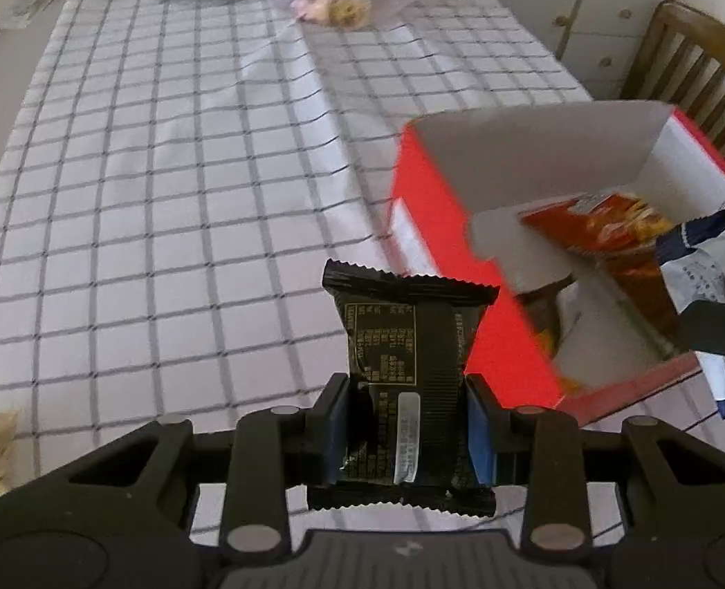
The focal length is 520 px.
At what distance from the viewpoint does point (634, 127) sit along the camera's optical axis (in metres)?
0.401

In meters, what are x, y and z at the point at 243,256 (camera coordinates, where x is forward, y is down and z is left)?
(0.382, -0.028, 0.089)

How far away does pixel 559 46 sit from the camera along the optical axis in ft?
3.125

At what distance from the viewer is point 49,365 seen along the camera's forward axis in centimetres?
31.4

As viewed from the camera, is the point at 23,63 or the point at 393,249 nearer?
the point at 393,249

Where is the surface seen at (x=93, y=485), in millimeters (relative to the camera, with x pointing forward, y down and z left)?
(69, 30, 42)

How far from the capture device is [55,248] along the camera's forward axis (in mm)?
368

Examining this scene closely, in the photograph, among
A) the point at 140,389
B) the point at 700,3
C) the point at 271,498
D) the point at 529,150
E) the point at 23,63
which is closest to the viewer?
the point at 271,498

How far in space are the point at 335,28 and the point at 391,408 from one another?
0.584 m

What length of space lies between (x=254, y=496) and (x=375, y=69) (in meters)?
0.553

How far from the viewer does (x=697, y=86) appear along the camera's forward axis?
908 mm

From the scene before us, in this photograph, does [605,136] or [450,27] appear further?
[450,27]

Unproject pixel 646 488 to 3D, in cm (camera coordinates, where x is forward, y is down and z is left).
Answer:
(6.8, 3.1, -4.3)

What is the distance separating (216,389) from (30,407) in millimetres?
137

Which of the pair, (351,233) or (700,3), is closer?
(351,233)

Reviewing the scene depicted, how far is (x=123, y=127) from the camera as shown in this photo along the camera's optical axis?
0.455 m

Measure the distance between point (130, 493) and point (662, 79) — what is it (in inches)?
50.67

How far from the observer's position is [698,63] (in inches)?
34.68

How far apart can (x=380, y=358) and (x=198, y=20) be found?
2.033 ft

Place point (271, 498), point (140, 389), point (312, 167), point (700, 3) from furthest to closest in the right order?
1. point (700, 3)
2. point (312, 167)
3. point (140, 389)
4. point (271, 498)

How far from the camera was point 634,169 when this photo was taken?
0.451m

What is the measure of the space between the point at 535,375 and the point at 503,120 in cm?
20.1

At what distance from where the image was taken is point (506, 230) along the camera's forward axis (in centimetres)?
42.0
